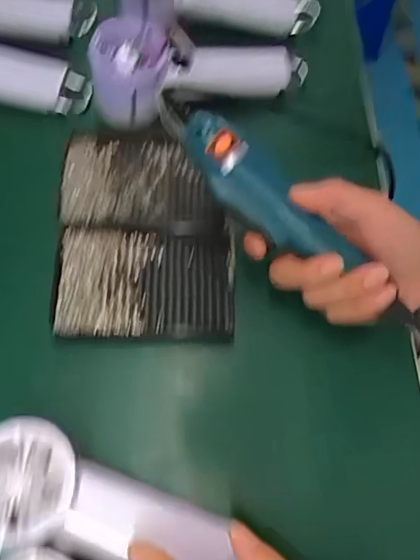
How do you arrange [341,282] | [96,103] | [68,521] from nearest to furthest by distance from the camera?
[68,521], [341,282], [96,103]

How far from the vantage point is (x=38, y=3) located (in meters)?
0.448

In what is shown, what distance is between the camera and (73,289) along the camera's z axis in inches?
13.86

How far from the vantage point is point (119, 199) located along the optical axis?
38.5 centimetres

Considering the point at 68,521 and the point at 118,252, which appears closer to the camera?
the point at 68,521

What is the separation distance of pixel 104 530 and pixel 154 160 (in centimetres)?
28.7

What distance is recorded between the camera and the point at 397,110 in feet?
4.185

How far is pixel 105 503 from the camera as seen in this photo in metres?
0.278

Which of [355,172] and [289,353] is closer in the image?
[289,353]

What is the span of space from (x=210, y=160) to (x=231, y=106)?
122 millimetres

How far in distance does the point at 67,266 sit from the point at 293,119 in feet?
0.788

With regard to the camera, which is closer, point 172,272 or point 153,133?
point 172,272

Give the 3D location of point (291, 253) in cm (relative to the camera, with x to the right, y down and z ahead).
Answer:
(5.7, -1.8, 32.3)

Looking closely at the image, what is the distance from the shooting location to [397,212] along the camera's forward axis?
316 mm

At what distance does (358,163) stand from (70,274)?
0.280 m

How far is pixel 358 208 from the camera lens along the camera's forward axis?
1.022 ft

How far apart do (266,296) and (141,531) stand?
19.6cm

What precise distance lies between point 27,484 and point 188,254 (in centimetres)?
19.4

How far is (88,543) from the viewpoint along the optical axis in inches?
10.55

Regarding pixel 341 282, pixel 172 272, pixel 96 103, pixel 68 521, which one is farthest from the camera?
pixel 96 103

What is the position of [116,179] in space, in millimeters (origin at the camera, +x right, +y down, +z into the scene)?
(-81, -87, 394)

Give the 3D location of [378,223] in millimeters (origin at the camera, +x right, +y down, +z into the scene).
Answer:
(113, -38, 313)

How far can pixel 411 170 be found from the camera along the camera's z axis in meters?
1.401
